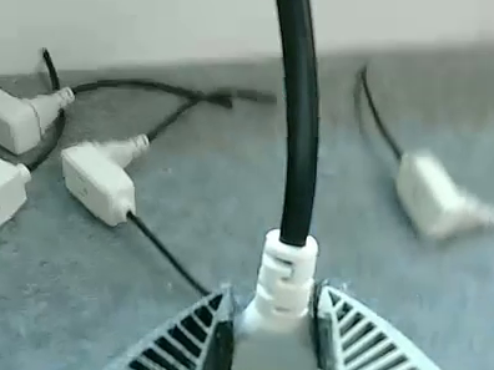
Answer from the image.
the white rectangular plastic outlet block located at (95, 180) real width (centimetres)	3.3
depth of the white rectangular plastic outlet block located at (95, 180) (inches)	12.9
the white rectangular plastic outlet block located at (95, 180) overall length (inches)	2.2
